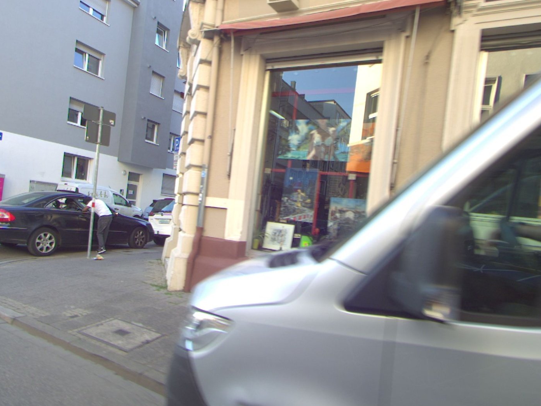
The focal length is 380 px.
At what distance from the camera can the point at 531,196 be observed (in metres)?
1.14

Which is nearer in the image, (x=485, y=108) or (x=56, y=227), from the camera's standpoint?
(x=485, y=108)

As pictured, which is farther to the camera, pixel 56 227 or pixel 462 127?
pixel 56 227

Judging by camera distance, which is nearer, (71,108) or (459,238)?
(459,238)

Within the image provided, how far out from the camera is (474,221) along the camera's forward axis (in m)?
1.26

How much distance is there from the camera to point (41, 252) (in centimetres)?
804

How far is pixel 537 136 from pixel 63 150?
20.3m

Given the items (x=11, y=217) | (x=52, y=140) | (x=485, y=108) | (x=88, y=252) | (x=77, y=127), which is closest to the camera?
(x=485, y=108)

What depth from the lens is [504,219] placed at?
122 cm

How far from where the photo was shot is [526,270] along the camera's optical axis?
119 cm

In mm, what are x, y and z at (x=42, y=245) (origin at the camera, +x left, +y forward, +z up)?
(5051, 8070, -919)

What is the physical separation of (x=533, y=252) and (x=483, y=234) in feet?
0.69

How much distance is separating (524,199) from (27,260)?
8.75 m

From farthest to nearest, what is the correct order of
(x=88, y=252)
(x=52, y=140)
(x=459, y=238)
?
(x=52, y=140)
(x=88, y=252)
(x=459, y=238)

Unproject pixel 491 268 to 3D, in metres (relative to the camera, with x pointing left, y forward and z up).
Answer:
(-0.65, 1.18, -0.19)

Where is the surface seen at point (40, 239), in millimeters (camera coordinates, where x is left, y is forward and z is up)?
(5091, 8075, -774)

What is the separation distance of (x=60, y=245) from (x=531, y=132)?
30.5ft

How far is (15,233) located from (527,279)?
880 cm

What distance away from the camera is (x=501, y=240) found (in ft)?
3.96

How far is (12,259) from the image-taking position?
7535mm

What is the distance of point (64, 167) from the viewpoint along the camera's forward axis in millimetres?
18553

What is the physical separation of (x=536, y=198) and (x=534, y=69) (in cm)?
34

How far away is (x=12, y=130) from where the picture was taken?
15.9 meters
